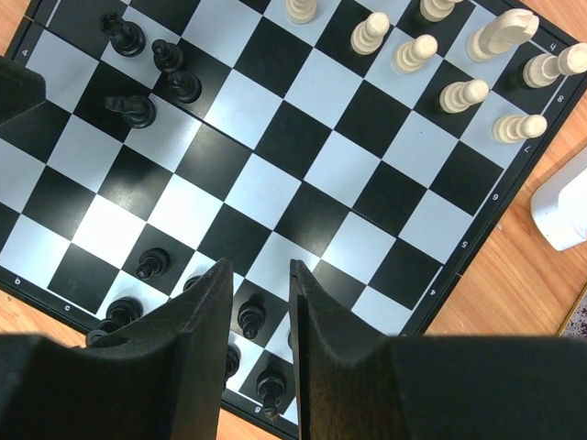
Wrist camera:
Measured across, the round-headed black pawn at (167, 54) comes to 15 mm.
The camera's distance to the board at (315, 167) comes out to 218 mm.
